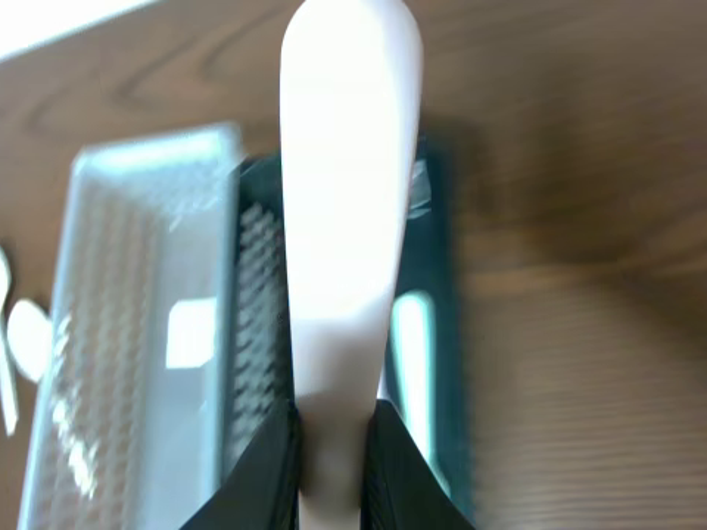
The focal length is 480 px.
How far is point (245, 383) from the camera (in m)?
0.276
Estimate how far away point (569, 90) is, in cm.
32.4
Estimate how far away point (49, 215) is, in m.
0.443
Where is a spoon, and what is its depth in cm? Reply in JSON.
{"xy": [28, 323], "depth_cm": 40.6}
